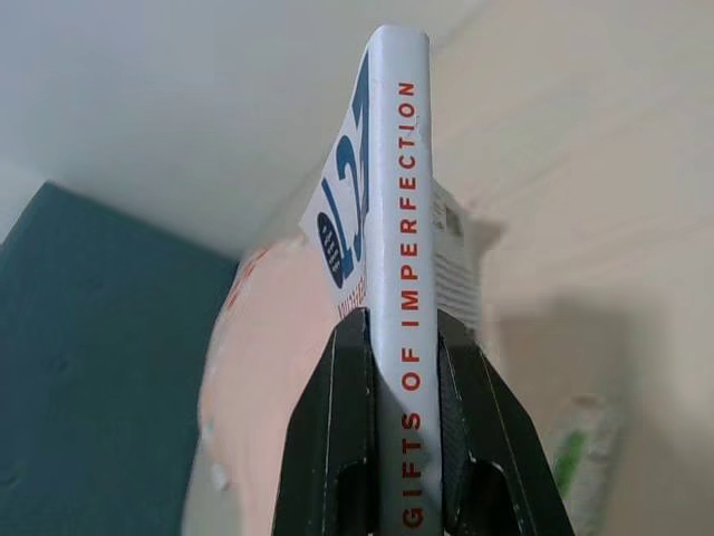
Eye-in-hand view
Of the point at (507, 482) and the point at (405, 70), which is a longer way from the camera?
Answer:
the point at (405, 70)
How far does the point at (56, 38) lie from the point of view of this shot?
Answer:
0.871m
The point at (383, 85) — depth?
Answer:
0.105m
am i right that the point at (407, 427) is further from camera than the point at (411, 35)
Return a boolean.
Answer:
false
